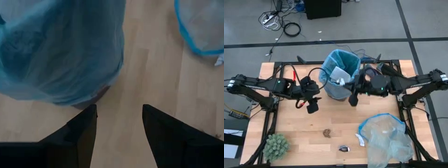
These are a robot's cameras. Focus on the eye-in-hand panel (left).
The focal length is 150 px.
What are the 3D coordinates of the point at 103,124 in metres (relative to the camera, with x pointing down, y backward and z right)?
(0.094, -0.350, -0.019)

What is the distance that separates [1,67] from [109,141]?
0.283m

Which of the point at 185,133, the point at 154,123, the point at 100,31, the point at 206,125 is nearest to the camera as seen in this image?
the point at 185,133

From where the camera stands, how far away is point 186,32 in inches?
15.80

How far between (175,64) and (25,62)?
0.363 meters

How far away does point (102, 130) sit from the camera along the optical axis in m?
0.345

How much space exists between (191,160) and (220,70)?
40.4 cm

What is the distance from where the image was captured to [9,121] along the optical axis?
1.211ft

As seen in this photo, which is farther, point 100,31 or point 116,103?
point 116,103

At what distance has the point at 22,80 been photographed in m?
0.119

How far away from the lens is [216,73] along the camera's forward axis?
375mm

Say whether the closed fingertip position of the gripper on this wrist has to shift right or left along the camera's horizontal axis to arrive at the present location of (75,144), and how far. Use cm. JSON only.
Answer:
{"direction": "left", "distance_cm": 2.0}

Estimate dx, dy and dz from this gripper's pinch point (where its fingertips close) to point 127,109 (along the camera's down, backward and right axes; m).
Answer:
(0.039, -0.249, 0.029)

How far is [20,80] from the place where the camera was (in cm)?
11.6

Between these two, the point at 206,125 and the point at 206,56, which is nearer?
the point at 206,125

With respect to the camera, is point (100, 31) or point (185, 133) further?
point (100, 31)

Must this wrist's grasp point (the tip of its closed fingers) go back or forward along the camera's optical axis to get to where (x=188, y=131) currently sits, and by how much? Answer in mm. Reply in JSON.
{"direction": "back", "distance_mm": 42}

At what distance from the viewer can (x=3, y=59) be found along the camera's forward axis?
0.322ft

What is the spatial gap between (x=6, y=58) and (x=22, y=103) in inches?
13.14

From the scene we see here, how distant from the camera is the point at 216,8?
0.413 meters

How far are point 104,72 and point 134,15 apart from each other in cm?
30.9

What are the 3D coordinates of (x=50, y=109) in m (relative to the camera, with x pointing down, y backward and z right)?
(0.065, -0.372, -0.154)

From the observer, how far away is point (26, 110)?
376 mm

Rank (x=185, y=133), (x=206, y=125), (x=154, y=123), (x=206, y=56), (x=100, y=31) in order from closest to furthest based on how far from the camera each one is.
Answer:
(x=185, y=133) → (x=154, y=123) → (x=100, y=31) → (x=206, y=125) → (x=206, y=56)

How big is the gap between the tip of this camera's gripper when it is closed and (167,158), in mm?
45

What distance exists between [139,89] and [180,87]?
3.92 inches

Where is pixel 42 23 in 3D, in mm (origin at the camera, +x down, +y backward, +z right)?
(-41, -102, -48)
